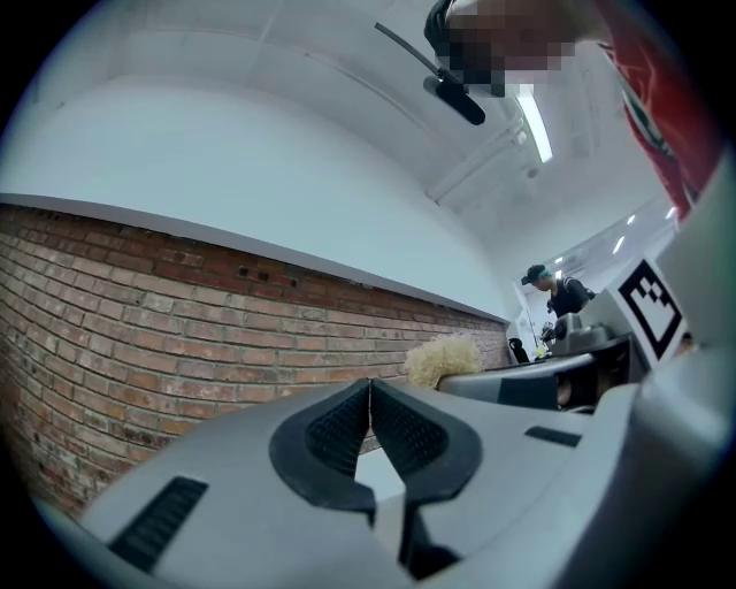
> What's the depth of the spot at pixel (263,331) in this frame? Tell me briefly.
I'd estimate 0.543 meters.
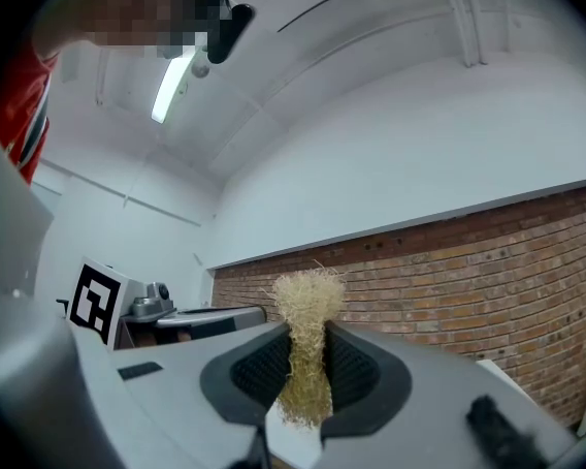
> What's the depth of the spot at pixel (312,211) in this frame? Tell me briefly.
I'd estimate 1.149 meters.
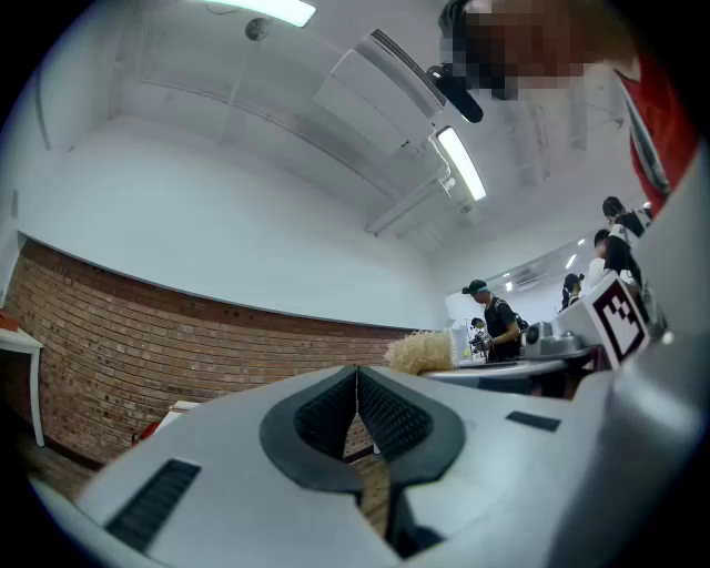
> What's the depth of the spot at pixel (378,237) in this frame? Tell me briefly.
I'd estimate 2.625 meters.
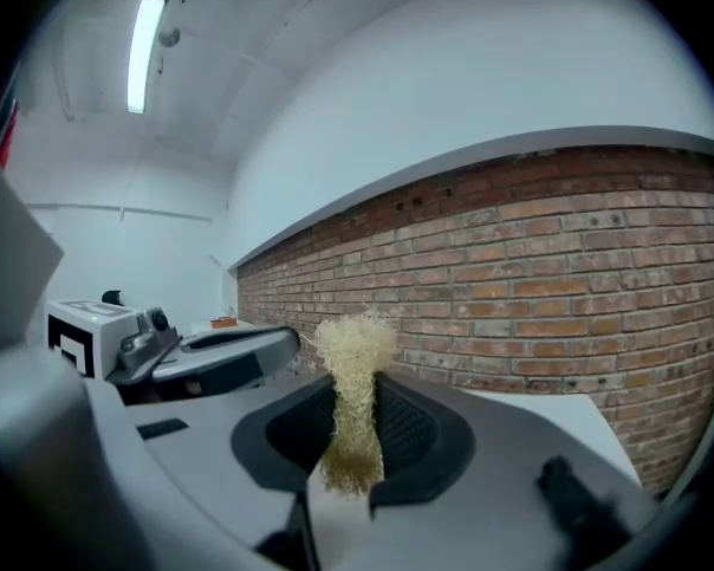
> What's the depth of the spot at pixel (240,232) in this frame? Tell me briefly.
I'd estimate 1.654 meters.
